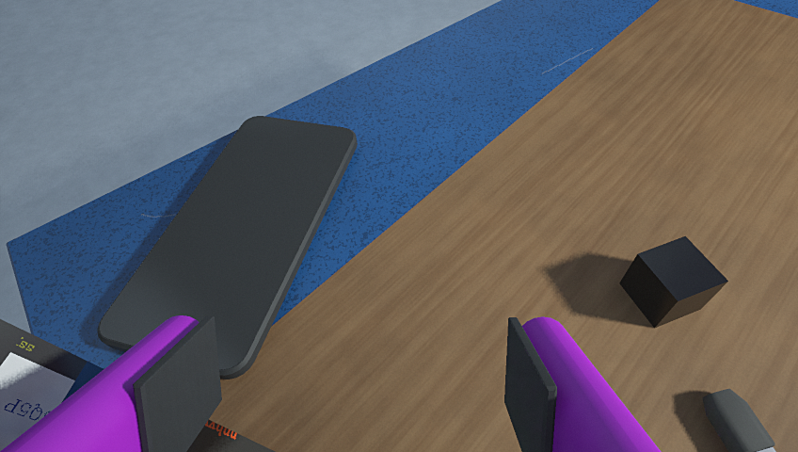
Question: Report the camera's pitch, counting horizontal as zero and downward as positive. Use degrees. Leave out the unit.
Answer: 52

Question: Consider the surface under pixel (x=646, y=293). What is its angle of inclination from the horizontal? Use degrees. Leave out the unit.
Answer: 90

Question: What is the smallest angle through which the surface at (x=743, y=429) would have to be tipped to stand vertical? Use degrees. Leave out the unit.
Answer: 89

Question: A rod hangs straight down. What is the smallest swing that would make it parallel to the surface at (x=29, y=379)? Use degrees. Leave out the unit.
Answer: 20

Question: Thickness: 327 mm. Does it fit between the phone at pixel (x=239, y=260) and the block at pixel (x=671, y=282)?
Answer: No

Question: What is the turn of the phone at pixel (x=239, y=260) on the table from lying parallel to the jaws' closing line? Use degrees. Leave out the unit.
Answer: 75

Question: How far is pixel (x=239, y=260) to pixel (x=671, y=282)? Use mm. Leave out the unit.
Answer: 195

